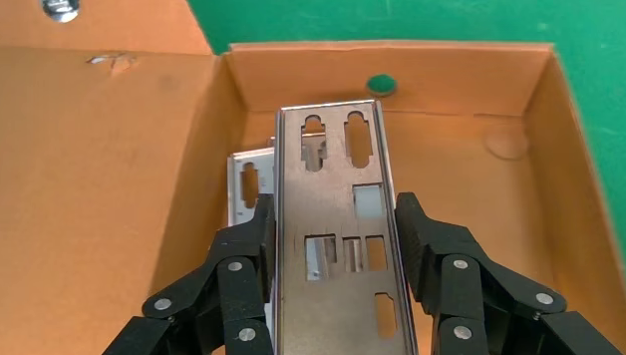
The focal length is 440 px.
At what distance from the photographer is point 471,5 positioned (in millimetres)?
349

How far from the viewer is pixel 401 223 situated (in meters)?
0.148

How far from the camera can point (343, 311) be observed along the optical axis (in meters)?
0.136

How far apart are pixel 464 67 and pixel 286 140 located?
13.1 cm

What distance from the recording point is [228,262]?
119mm

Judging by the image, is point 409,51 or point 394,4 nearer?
point 409,51

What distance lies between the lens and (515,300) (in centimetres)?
10.5

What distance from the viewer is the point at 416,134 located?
277 mm

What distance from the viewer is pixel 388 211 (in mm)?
156

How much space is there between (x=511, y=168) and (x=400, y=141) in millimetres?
68

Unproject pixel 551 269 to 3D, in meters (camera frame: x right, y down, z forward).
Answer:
(0.127, 0.049, 0.229)

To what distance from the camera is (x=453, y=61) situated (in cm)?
25.0

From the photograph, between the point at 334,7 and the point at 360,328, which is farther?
the point at 334,7

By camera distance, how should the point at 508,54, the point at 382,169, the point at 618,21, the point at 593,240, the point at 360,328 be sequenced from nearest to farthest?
the point at 360,328
the point at 382,169
the point at 593,240
the point at 508,54
the point at 618,21

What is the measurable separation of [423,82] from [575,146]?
89 mm

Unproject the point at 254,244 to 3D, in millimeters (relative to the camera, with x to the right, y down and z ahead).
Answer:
(-17, 20, 127)

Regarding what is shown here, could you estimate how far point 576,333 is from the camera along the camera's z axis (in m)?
0.093

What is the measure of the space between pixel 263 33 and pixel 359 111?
0.201 m

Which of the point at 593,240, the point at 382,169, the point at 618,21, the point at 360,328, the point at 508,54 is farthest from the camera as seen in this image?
the point at 618,21

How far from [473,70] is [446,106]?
30mm

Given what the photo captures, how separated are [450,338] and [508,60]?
0.200 metres

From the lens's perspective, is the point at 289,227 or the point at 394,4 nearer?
the point at 289,227

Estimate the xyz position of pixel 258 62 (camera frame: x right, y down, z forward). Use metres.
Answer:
(-0.033, -0.069, 0.262)
